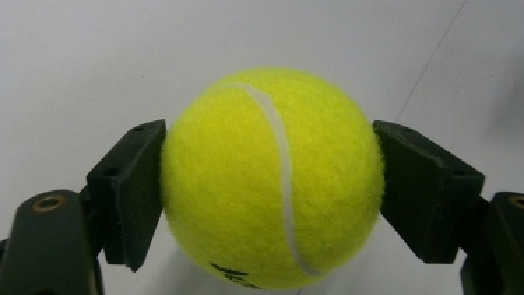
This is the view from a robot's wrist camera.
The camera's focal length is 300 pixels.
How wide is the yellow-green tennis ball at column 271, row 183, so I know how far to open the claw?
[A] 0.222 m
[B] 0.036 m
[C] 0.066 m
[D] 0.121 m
[C] 0.066 m
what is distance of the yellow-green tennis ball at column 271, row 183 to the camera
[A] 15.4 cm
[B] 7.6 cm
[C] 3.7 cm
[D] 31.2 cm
[B] 7.6 cm
